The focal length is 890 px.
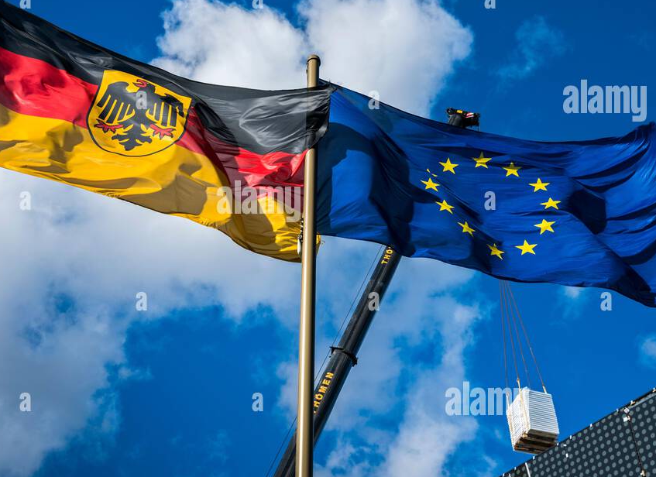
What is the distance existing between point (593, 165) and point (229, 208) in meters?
6.64

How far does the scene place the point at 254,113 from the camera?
12050 millimetres

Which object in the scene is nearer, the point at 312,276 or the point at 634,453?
the point at 312,276

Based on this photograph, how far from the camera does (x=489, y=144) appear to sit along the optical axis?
1435 cm

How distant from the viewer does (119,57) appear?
1216 centimetres

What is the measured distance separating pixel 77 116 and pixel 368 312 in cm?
1002

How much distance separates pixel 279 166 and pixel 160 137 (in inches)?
63.3

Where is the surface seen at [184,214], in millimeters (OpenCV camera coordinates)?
(-1850, -306, 11437)

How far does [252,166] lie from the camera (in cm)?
1178

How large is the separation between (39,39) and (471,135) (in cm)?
668

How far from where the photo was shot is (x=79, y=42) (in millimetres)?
12003

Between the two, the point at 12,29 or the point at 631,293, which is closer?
the point at 12,29

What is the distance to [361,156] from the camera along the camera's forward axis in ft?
40.4

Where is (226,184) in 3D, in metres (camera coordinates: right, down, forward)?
(-1.33, -0.71, 11.68)

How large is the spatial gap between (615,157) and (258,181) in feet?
22.1

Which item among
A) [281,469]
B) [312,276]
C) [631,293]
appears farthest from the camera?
[281,469]

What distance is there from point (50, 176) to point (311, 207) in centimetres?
345

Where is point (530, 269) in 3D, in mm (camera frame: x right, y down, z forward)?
(2882, 437, 13061)

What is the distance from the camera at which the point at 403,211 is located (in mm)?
12429

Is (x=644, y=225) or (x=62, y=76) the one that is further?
(x=644, y=225)

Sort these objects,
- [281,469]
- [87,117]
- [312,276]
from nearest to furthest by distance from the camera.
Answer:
[312,276] < [87,117] < [281,469]

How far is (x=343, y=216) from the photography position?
11.7 meters

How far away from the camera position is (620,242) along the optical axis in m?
14.3
